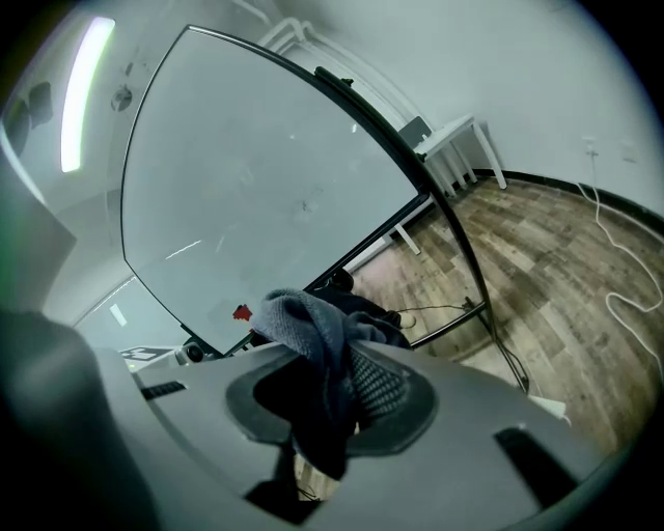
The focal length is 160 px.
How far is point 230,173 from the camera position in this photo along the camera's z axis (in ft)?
0.796

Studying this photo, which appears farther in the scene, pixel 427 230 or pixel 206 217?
pixel 427 230

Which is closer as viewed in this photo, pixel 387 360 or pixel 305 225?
pixel 387 360

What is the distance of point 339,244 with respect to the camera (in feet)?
0.935

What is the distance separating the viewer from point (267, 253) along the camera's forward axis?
31.4 cm

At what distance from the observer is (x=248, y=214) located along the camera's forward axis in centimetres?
27.8

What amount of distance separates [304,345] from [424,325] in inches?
34.48

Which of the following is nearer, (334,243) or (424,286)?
(334,243)

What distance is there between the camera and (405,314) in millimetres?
863

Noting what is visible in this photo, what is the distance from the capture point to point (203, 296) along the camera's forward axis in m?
0.423

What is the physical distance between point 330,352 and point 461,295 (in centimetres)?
90.2

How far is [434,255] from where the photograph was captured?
1015 mm

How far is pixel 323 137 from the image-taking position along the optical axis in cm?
20.5

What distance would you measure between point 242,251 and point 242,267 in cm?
4.3

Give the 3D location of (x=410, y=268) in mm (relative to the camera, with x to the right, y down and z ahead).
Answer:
(587, 46, 1128)

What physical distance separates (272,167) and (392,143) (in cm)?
19.8

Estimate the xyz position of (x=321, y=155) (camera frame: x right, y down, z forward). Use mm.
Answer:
(-20, -169, 219)

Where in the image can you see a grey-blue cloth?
(311, 327)
